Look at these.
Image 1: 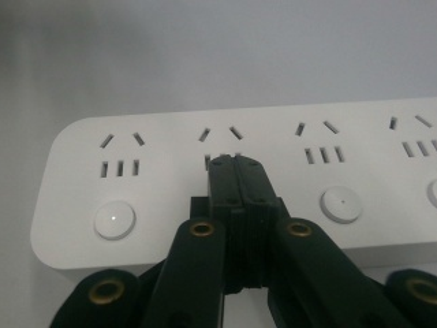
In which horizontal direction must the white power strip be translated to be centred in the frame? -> Left
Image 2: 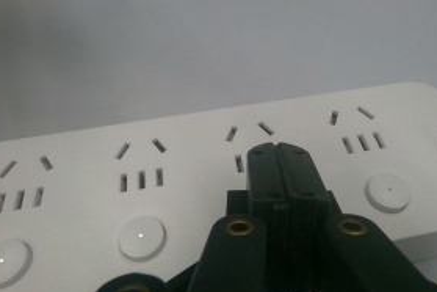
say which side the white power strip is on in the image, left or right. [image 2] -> Left
